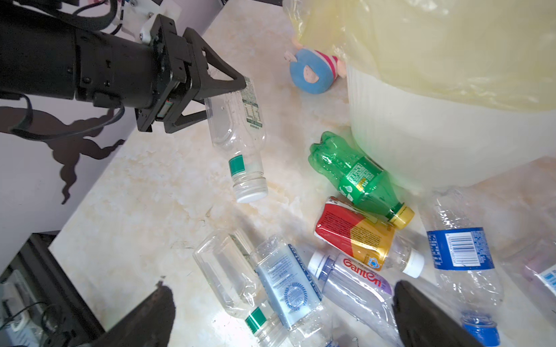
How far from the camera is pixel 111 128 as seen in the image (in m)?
0.557

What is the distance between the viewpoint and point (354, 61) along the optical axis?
0.157m

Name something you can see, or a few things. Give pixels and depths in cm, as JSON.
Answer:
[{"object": "red-labelled bottle", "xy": [350, 232], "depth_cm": 28.3}, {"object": "green bottle", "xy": [353, 174], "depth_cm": 30.1}]

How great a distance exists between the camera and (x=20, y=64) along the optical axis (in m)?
0.151

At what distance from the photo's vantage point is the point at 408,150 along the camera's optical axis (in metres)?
0.225

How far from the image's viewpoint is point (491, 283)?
0.781 ft

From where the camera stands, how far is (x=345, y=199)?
1.157 ft

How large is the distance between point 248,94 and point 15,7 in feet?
0.633

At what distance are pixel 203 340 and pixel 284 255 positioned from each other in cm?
18.8

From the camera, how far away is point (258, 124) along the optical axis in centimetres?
28.0

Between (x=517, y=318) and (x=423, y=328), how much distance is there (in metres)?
0.312

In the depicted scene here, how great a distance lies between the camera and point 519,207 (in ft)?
0.948

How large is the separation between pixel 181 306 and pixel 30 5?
0.381 meters

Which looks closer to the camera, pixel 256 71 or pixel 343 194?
pixel 343 194

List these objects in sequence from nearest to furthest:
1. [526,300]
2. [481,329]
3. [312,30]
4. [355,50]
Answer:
1. [355,50]
2. [312,30]
3. [481,329]
4. [526,300]

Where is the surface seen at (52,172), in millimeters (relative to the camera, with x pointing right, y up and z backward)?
(-490, 3, -501)

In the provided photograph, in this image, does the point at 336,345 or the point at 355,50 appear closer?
the point at 355,50

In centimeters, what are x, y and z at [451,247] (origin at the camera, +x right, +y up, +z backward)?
(19.7, -7.8, -25.4)
